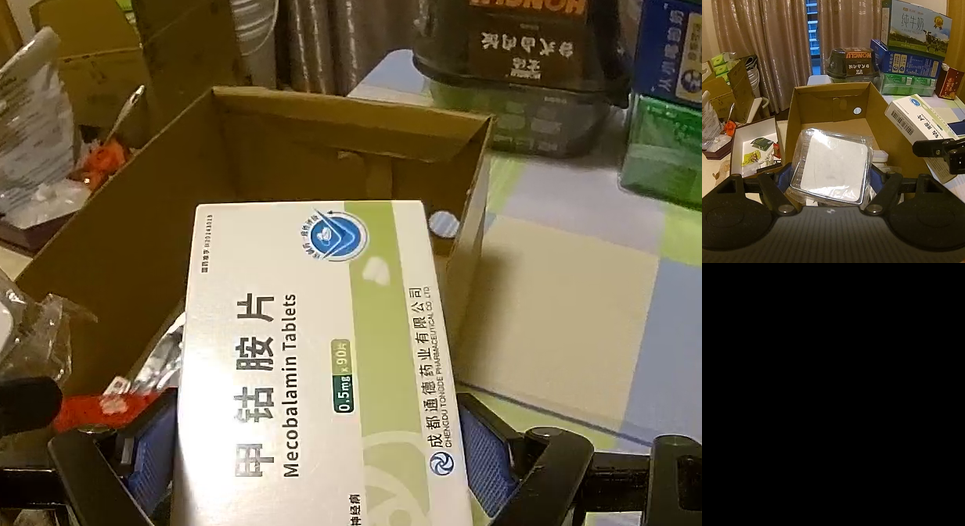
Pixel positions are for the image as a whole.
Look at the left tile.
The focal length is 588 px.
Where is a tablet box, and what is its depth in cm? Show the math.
Pixel: (321, 387)
Edge pixels: (180, 387), (454, 387)
Apparent span = 454 - 180 = 274 px
Real span ≈ 6.2 cm
Distance = focal length · real span / apparent span = 588 · 6.2 / 274 = 13.3 cm
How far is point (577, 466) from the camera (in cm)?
8.1
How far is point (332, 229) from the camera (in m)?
0.15
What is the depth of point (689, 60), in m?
0.38
